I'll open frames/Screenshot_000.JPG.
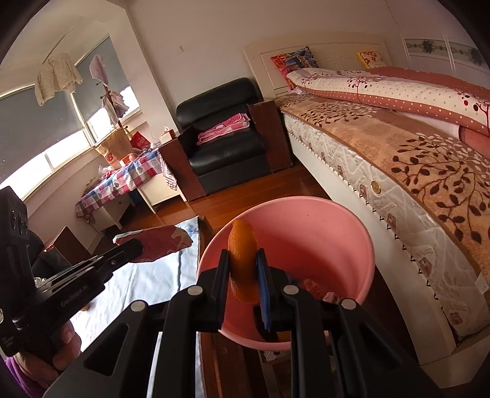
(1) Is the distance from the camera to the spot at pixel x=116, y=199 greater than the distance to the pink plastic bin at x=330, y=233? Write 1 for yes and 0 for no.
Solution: 1
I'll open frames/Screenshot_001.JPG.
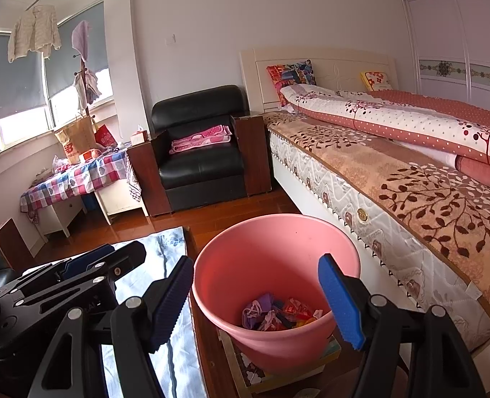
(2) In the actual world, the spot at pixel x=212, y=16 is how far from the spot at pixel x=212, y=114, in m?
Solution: 1.02
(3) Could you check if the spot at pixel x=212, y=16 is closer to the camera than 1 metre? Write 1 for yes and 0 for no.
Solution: 0
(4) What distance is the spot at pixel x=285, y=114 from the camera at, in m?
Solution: 1.57
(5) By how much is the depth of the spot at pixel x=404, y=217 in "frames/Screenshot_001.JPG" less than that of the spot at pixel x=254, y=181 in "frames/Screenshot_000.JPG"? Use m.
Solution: 1.09
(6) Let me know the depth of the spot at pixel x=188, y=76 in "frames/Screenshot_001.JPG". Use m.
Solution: 1.77
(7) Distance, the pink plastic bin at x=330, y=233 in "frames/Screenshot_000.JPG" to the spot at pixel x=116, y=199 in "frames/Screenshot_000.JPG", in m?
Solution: 2.18
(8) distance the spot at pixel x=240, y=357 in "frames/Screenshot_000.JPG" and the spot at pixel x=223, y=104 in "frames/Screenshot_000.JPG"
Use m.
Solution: 1.81
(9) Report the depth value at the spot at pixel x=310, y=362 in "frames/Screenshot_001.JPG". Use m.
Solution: 0.29
